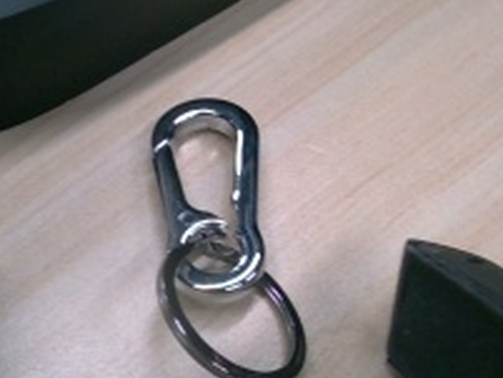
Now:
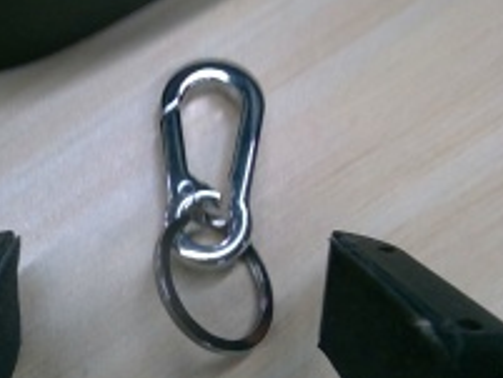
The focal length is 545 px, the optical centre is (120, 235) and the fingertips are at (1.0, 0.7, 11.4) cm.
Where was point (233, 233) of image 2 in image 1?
[246, 258]
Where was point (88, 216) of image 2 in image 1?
[85, 263]
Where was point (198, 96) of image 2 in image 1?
[191, 136]
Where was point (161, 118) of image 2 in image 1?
[153, 157]
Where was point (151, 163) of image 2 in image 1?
[148, 206]
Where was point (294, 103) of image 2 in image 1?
[289, 136]
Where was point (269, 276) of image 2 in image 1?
[294, 307]
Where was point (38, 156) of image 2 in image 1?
[28, 209]
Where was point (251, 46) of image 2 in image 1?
[237, 89]
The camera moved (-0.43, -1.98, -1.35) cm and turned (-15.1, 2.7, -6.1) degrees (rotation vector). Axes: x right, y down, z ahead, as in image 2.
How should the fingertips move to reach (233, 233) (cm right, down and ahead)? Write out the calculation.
Same point in image 1: (246, 258)
Lens distortion: small
Corrected for the turn = (246, 258) rotated by (15.1, -2.7, 6.1) degrees = (226, 125)
Disparity in y = 125 − 233 = -108 px
Pixels from centre = 125 − 235 = -110 px
Depth = (focal length × move down − pixels from centre × move ahead) / disparity = (545 × (-1.98) − (-110) × (-1.35)) / (-108) = (-1079.1 − 148.5) / (-108) = -1227.6 / (-108) = 11.4 cm
Right of the camera = (x − centre x) × depth / focal length = (233 − 120) × 11.4 / 545 = 2.4 cm
Down from the camera = (y − centre y) × depth / focal length = (233 − 235) × 11.4 / 545 = 0.0 cm
Offset = (right, down, depth) − fingertips = (2.4, 0.0, 11.4) − (1.0, 0.7, 11.4) = (1.4, -0.7, 0.0) cm
If I closed now, would that point be between the fingertips? yes
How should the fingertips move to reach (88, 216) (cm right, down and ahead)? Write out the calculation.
Same point in image 1: (85, 263)
Lens distortion: small
Corrected for the turn = (85, 263) rotated by (15.1, -2.7, 6.1) degrees = (63, 112)
Disparity in y = 112 − 216 = -104 px
Pixels from centre = 112 − 235 = -123 px
Depth = (focal length × move down − pixels from centre × move ahead) / disparity = (545 × (-1.98) − (-123) × (-1.35)) / (-104) = (-1079.1 − 166.05) / (-104) = -1245.15 / (-104) = 12.0 cm
Right of the camera = (x − centre x) × depth / focal length = (88 − 120) × 12.0 / 545 = -0.7 cm
Down from the camera = (y − centre y) × depth / focal length = (216 − 235) × 12.0 / 545 = -0.4 cm
Offset = (right, down, depth) − fingertips = (-0.7, -0.4, 12.0) − (1.0, 0.7, 11.4) = (-1.7, -1.1, 0.6) cm
If I closed now, would that point be between the fingertips? maybe
